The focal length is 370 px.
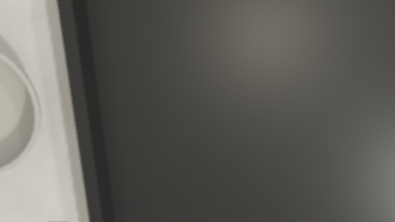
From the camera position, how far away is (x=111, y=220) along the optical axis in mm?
261

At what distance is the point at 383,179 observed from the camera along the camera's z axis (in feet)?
0.754

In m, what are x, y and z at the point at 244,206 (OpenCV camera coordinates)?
(0.033, 0.062, 0.250)

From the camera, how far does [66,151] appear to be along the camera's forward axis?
0.860ft

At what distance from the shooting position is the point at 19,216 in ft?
0.919

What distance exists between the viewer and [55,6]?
0.777 ft

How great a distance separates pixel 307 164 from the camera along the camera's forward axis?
0.235 meters

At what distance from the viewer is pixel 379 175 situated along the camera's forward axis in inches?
9.04

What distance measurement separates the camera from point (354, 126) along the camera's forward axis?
0.733 feet
